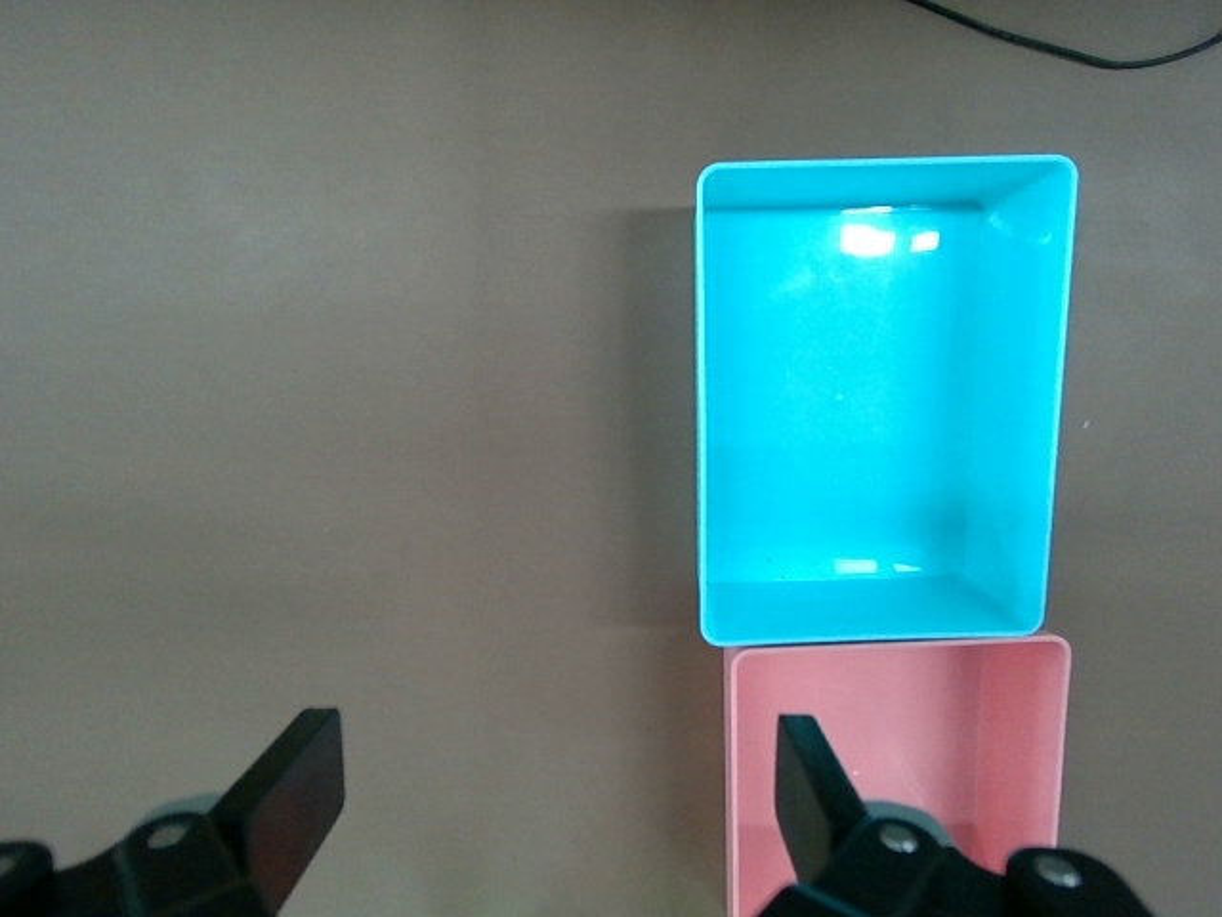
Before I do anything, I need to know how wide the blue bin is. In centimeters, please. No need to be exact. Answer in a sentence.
Measured across, the blue bin comes to 25 cm.

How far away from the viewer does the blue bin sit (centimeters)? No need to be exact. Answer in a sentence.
The range from the camera to the blue bin is 57 cm.

